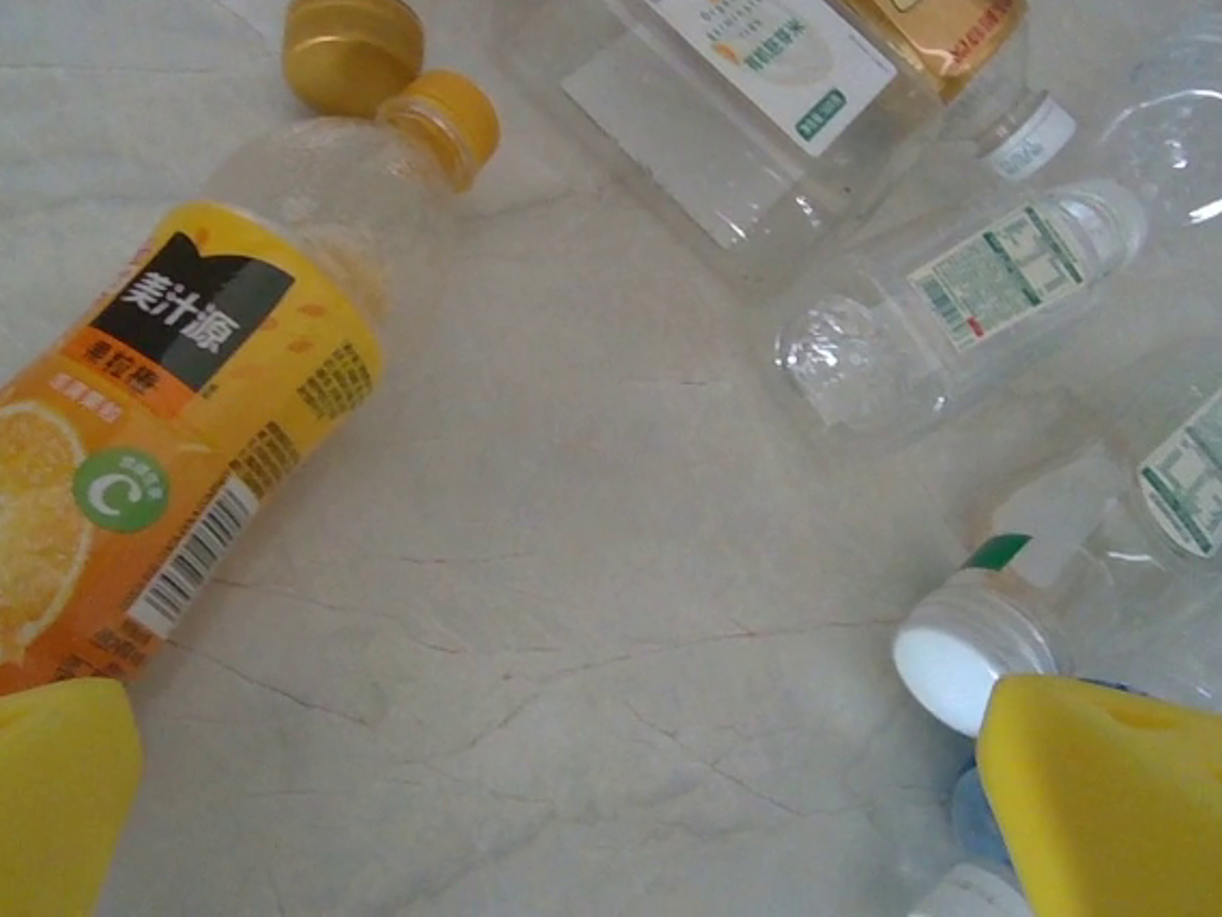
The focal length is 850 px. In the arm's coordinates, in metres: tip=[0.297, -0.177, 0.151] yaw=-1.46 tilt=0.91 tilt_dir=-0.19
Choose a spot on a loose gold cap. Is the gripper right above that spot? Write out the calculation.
Loose gold cap: pixel (353, 48)
Where the gripper would land: (366, 747)
Gap right in the image ≈ -0.024 m
Gap up in the image ≈ 0.177 m
Image right, in the arm's axes = (cos(yaw), sin(yaw)) = (cos(-1.46), sin(-1.46)) = (0.111, -0.994)
Image up, in the arm's axes = (-sin(yaw), cos(yaw)) = (0.994, 0.111)
Move = gap right · image right + gap up · image up = -0.024 · (0.111, -0.994) + 0.177 · (0.994, 0.111) = (0.173, 0.044) m
Goal = tip + move = (0.297, -0.177) + (0.173, 0.044) = (0.470, -0.133) m
Length of the move = √(0.173² + 0.044²) = 0.179 m
Lined up (within 0.02 m)? 0.179 ≥ 0.02, so no
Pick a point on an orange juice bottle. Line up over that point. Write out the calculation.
Orange juice bottle: pixel (155, 445)
Where the gripper would land: (366, 747)
Gap right in the image ≈ -0.054 m
Gap up in the image ≈ 0.052 m
Image right, in the arm's axes = (cos(yaw), sin(yaw)) = (cos(-1.46), sin(-1.46)) = (0.111, -0.994)
Image up, in the arm's axes = (-sin(yaw), cos(yaw)) = (0.994, 0.111)
Move = gap right · image right + gap up · image up = -0.054 · (0.111, -0.994) + 0.052 · (0.994, 0.111) = (0.046, 0.059) m
Goal = tip + move = (0.297, -0.177) + (0.046, 0.059) = (0.343, -0.118) m
Length of the move = √(0.046² + 0.059²) = 0.075 m
Lined up to begin with (within 0.02 m)? 0.075 ≥ 0.02, so no
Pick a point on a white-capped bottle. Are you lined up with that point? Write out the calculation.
White-capped bottle: pixel (961, 651)
Where the gripper would land: (366, 747)
Gap right in the image ≈ 0.151 m
Gap up in the image ≈ 0.022 m
Image right, in the arm's axes = (cos(yaw), sin(yaw)) = (cos(-1.46), sin(-1.46)) = (0.111, -0.994)
Image up, in the arm's axes = (-sin(yaw), cos(yaw)) = (0.994, 0.111)
Move = gap right · image right + gap up · image up = 0.151 · (0.111, -0.994) + 0.022 · (0.994, 0.111) = (0.039, -0.148) m
Goal = tip + move = (0.297, -0.177) + (0.039, -0.148) = (0.336, -0.325) m
Length of the move = √(0.039² + (-0.148)²) = 0.153 m
Lined up (within 0.02 m)? 0.153 ≥ 0.02, so no
